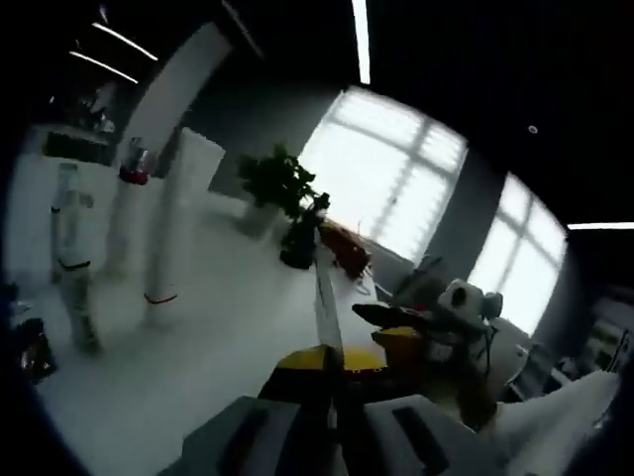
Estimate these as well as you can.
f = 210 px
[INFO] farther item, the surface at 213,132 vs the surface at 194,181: surface at 213,132
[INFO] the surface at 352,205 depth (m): 2.08
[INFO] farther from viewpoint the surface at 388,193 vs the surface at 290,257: surface at 388,193
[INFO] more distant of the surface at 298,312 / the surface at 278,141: surface at 278,141
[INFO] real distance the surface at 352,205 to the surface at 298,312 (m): 1.83
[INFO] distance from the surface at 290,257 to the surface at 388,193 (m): 1.67
